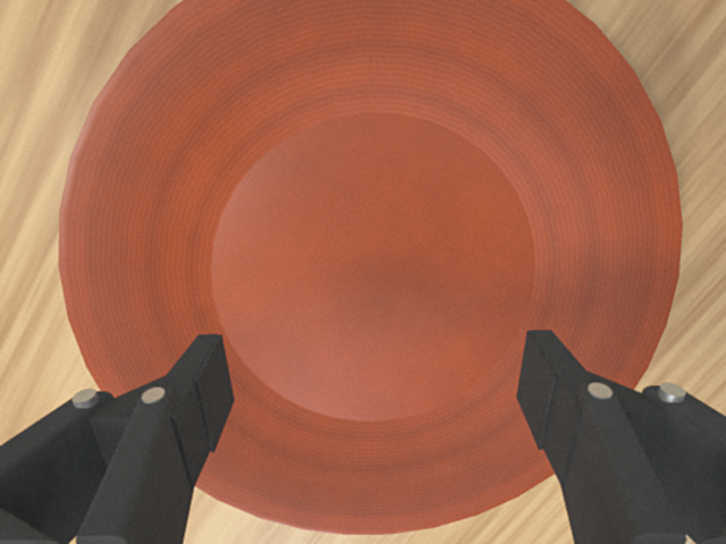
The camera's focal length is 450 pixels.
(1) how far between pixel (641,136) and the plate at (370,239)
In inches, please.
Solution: 4.5 inches
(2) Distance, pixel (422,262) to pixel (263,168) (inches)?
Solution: 3.1 inches
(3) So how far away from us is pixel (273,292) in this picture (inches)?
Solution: 7.9 inches
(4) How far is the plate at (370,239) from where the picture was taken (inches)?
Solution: 7.7 inches
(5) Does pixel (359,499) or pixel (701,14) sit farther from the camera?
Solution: pixel (359,499)
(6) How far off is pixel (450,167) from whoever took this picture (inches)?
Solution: 7.4 inches
